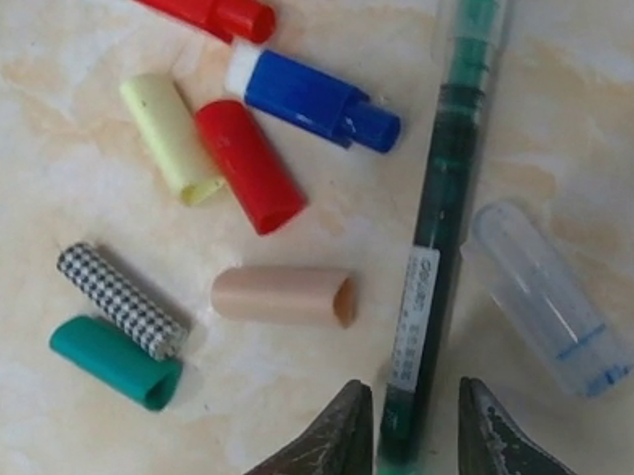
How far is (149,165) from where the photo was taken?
0.598 feet

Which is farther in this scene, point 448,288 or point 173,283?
point 173,283

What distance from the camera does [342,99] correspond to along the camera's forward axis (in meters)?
0.15

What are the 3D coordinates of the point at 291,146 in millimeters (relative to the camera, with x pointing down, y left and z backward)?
(-21, 5, -167)

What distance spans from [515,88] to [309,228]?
55mm

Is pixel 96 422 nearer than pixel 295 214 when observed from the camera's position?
No

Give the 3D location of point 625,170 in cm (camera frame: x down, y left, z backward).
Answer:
(-1.4, -6.2, -13.6)

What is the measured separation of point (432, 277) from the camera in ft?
0.47

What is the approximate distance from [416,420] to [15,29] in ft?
0.48

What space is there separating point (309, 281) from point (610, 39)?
3.17 inches

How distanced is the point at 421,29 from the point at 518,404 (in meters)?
0.08

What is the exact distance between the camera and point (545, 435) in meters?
0.14

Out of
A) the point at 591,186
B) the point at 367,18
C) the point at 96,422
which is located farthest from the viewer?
the point at 96,422

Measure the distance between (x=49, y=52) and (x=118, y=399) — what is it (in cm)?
9.0

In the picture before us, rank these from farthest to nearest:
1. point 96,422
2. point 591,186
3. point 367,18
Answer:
point 96,422, point 367,18, point 591,186

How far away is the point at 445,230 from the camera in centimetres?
14.3

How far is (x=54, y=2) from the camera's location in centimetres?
19.6

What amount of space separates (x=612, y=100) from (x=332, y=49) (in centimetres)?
6.3

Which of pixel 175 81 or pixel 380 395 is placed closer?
pixel 380 395

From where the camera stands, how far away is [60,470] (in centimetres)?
19.0

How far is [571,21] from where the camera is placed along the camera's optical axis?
0.14m

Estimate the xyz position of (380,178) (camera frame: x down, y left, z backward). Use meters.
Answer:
(-0.013, -0.015, -0.157)

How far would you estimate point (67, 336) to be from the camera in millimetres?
178
